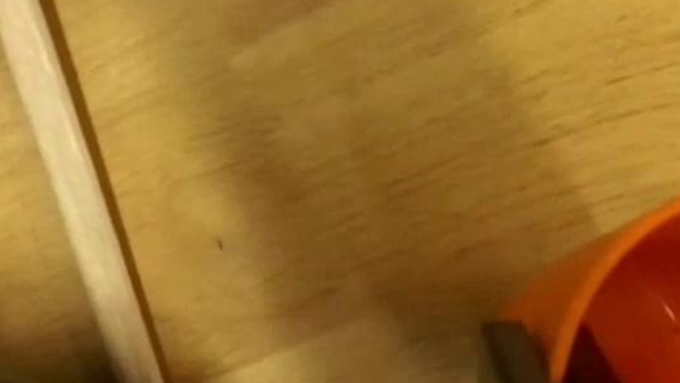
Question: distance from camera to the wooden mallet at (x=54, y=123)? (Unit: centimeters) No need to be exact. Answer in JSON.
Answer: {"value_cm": 24}

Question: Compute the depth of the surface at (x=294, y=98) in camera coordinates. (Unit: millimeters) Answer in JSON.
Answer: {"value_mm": 249}

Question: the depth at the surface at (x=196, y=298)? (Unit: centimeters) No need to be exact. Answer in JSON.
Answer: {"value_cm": 25}

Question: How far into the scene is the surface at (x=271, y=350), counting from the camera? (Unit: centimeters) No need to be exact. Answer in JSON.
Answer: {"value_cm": 25}

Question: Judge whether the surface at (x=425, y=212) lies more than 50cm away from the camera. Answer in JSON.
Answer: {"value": false}

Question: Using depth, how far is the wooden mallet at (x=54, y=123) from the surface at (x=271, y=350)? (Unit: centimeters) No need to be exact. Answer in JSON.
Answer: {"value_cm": 8}

